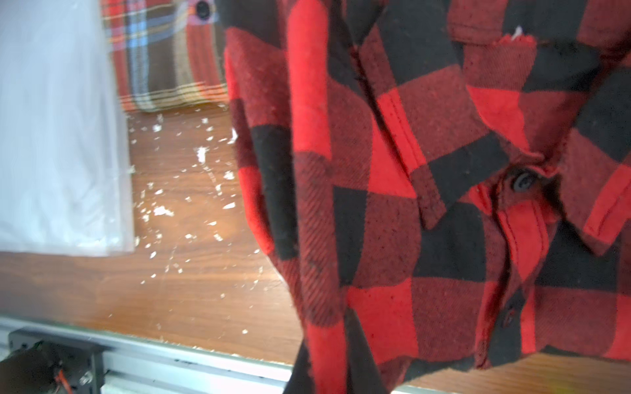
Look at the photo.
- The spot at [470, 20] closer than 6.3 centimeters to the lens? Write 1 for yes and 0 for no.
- 0
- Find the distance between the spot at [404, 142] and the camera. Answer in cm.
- 12.4 centimeters or so.
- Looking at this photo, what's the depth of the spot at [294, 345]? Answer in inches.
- Around 8.7 inches.
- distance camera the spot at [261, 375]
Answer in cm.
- Roughly 23.3 centimeters.
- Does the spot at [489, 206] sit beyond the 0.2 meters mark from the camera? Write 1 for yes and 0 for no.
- 0
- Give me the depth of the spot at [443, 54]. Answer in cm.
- The spot at [443, 54] sits about 12.6 centimeters away.
